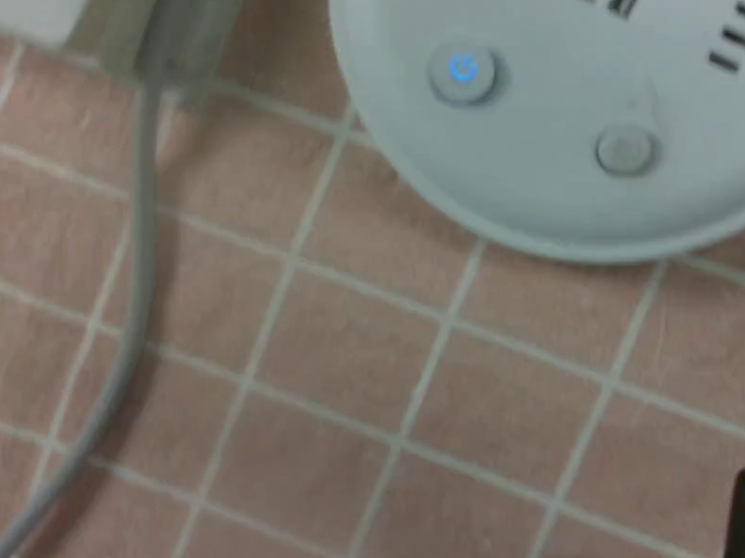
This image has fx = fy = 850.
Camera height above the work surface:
238mm.
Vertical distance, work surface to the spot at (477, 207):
26mm.
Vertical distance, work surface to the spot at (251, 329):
0mm.
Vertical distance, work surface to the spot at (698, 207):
28mm.
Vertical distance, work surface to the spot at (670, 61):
29mm.
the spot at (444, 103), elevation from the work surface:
28mm.
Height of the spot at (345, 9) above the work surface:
25mm.
